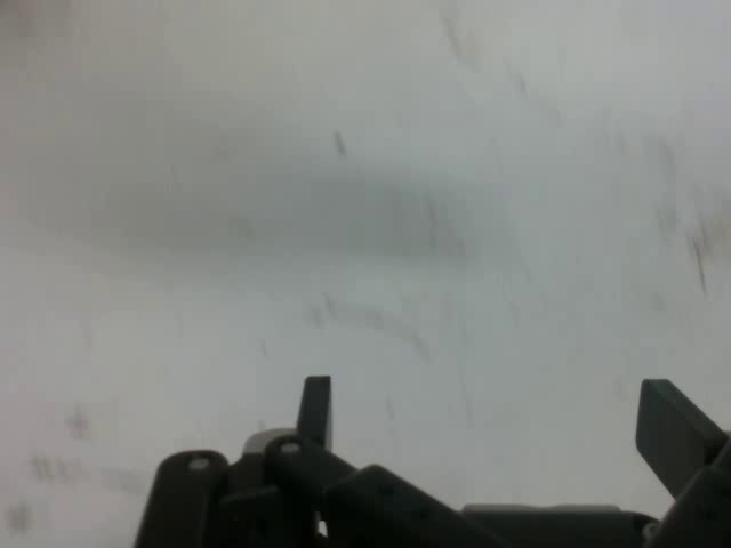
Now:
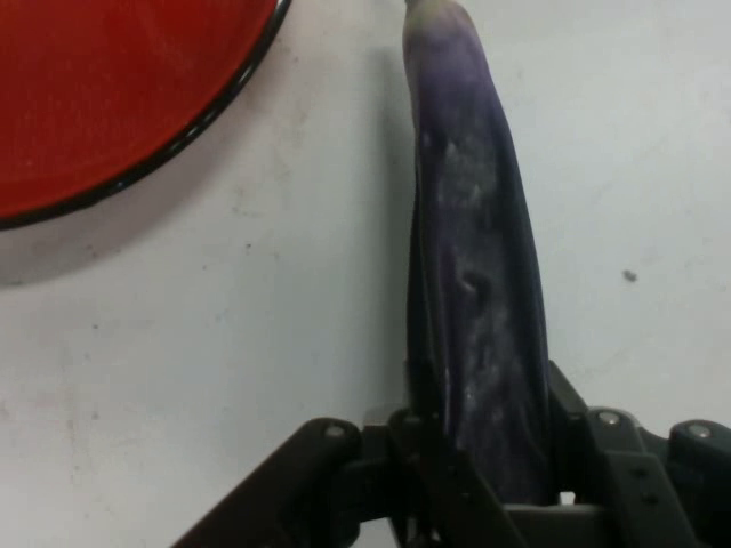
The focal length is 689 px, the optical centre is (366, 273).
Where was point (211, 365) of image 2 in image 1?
out of view
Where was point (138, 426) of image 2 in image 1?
out of view
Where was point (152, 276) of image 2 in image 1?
out of view
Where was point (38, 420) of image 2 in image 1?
out of view
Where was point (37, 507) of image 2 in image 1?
out of view
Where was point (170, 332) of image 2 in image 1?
out of view
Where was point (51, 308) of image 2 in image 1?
out of view
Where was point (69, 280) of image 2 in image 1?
out of view
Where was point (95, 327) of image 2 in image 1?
out of view
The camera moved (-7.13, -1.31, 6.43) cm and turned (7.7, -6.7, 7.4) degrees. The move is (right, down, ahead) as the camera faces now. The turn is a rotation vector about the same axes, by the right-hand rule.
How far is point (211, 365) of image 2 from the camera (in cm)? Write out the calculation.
Same point in image 1: out of view, so can't triangulate
Estimated depth: about 25.1 cm
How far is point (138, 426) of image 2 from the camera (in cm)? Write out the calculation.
Same point in image 1: out of view, so can't triangulate
Estimated depth: about 25.0 cm
